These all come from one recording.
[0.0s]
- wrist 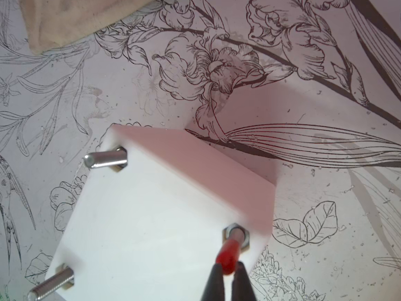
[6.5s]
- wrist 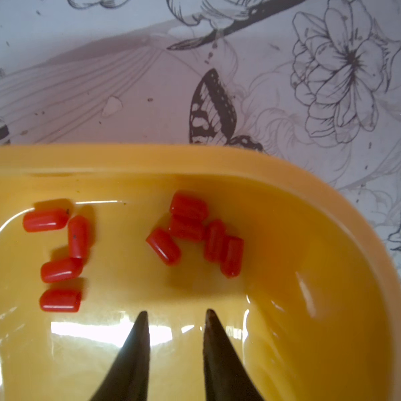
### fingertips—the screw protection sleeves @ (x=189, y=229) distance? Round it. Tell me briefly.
The gap between the jaw tips and the screw protection sleeves @ (x=189, y=229) is about 0.04 m.

